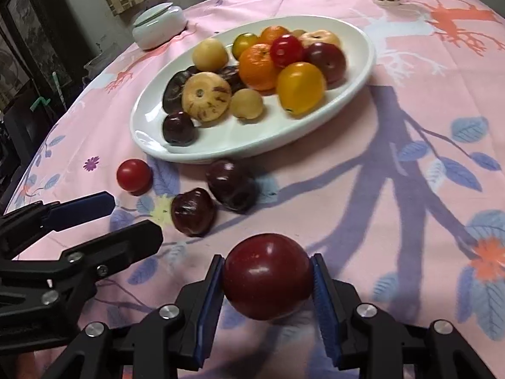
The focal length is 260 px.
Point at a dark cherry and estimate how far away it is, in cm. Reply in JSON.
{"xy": [192, 210], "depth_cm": 16.5}
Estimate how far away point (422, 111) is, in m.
0.181
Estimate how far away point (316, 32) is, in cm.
23.4
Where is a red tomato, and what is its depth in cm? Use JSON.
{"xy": [285, 49], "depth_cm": 18.8}
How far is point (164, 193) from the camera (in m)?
0.209
